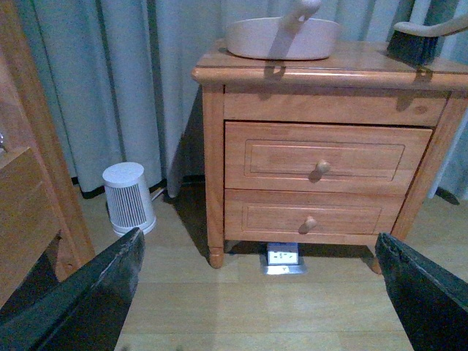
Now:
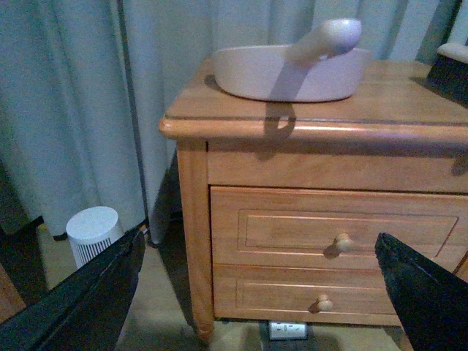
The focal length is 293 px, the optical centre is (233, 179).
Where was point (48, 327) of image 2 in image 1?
on the gripper
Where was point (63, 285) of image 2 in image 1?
on the gripper
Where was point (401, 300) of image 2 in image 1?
on the gripper
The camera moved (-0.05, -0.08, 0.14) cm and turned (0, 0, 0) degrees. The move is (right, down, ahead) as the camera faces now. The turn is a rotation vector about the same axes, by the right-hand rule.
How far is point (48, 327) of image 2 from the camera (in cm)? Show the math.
Match in image 1: it moves with the camera, so can't triangulate
Depth: about 6.0 cm
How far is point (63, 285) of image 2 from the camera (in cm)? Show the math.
Match in image 1: it moves with the camera, so can't triangulate
Depth: about 7.1 cm
